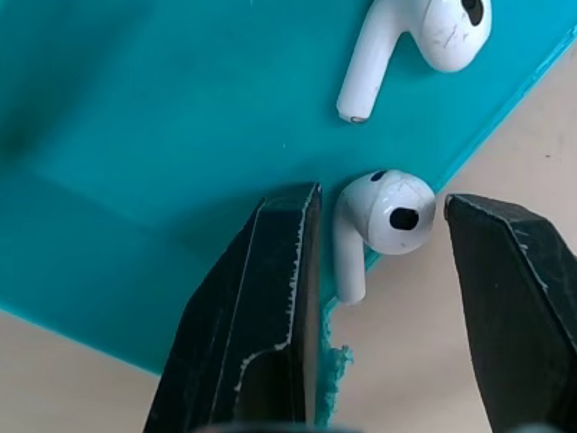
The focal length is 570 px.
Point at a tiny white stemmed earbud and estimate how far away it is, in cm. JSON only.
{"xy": [384, 210], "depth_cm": 9.6}
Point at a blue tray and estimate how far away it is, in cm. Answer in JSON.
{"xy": [147, 72], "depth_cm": 8.9}
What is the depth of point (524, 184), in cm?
11.1
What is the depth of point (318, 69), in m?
0.094
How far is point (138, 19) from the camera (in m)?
0.085
